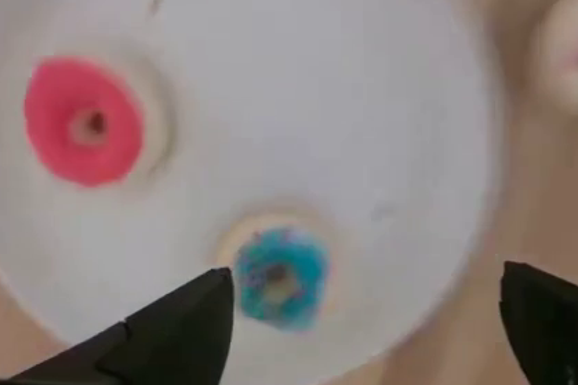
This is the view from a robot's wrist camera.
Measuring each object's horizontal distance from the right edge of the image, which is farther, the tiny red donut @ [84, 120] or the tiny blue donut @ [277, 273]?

The tiny red donut

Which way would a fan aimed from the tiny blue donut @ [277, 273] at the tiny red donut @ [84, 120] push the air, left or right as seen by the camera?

Left

